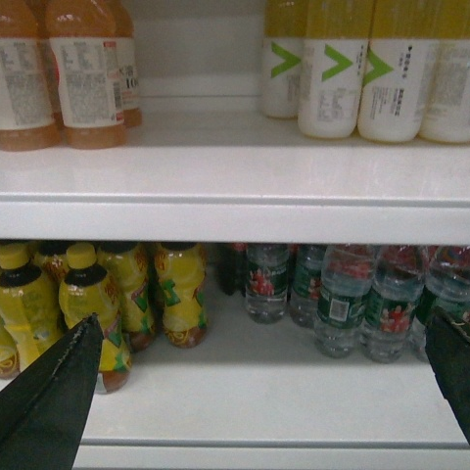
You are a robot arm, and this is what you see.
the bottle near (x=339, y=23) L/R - right
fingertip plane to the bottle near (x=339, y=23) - 14 inches
